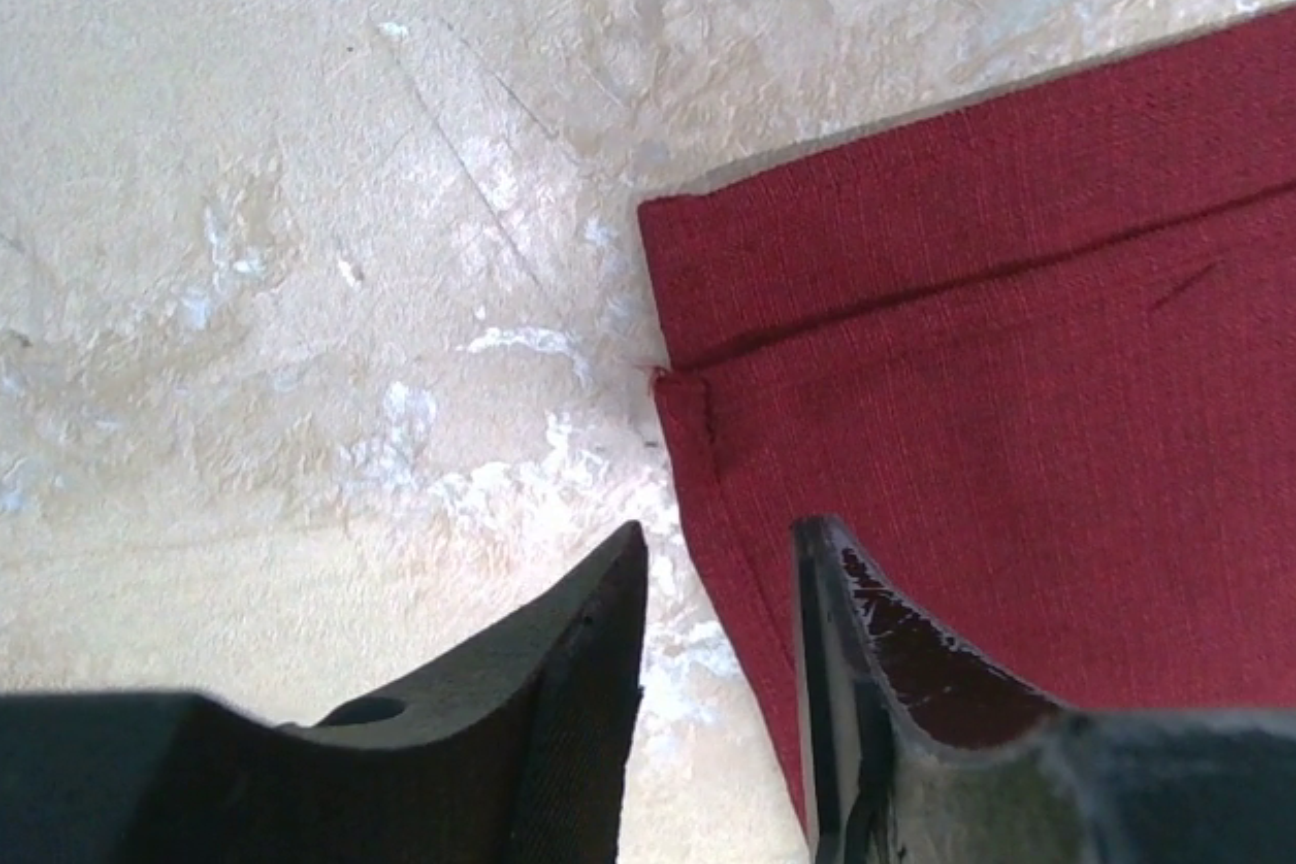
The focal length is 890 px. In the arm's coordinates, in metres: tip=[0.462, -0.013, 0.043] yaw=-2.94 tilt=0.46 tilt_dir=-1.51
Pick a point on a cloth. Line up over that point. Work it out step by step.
Cloth: at (1169, 330)
Where the gripper would land: (728, 464)
Error right in the picture ≈ 0.085 m
Error up in the picture ≈ 0.027 m
Picture right, in the arm's axes = (cos(yaw), sin(yaw)) = (cos(-2.94), sin(-2.94)) = (-0.980, -0.200)
Picture up, in the arm's axes = (-sin(yaw), cos(yaw)) = (0.200, -0.980)
Move = error right × picture right + error up × picture up = 0.085 × (-0.980, -0.200) + 0.027 × (0.200, -0.980) = (-0.078, -0.043) m
Target = tip + move = (0.462, -0.013) + (-0.078, -0.043) = (0.384, -0.056) m
Length of the move = √((-0.078)² + (-0.043)²) = 0.089 m
Already lined up (within 0.02 m)? 0.089 ≥ 0.02, so no
